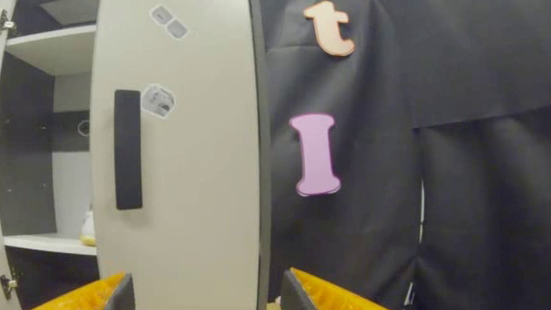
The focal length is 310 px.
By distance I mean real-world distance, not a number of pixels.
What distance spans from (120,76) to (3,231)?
1.337ft

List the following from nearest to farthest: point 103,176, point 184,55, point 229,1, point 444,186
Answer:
point 103,176 < point 184,55 < point 229,1 < point 444,186

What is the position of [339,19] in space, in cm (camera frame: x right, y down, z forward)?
(29.6, -62.1, 111.6)

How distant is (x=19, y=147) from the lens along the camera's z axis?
0.45m

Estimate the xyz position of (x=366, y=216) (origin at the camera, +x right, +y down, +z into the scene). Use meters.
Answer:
(0.341, 0.246, 1.047)

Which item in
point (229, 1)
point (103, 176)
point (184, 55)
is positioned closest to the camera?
point (103, 176)

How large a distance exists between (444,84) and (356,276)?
0.83 metres

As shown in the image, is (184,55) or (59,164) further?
(59,164)

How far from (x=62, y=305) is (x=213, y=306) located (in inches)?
14.43

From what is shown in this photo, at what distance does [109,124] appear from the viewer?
0.31m

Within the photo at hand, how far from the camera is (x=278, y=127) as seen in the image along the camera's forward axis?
1.05 metres

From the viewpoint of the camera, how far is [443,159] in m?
0.95

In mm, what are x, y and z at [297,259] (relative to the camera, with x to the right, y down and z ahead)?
(93, 411, 1009)

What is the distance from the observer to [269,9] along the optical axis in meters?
1.08

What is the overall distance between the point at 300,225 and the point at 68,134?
79.4cm

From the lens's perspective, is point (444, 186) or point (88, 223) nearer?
point (88, 223)

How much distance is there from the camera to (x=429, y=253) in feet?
3.24

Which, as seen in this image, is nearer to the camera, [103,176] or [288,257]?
[103,176]

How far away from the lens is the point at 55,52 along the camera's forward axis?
18.69 inches

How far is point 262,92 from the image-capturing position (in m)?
0.47

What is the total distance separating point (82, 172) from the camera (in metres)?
0.63

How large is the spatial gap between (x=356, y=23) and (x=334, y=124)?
52.0cm

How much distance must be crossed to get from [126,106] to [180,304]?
31.4 centimetres
